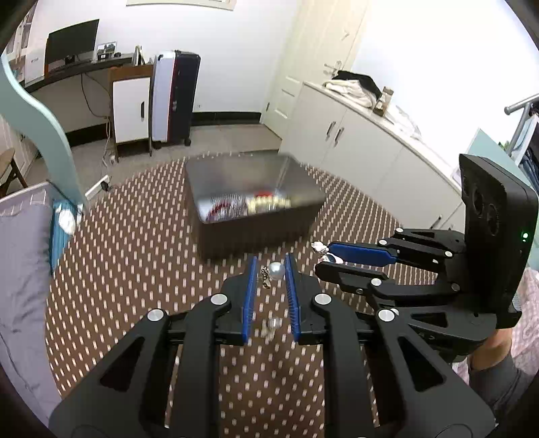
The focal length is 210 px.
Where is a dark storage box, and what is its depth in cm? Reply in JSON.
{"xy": [253, 216], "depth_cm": 18.0}
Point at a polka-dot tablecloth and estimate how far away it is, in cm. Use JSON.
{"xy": [135, 270], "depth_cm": 16.8}
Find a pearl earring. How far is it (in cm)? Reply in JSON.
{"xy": [275, 270], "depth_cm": 12.4}
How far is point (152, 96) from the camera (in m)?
1.098
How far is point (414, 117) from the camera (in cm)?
103.7
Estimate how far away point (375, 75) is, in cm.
115.5
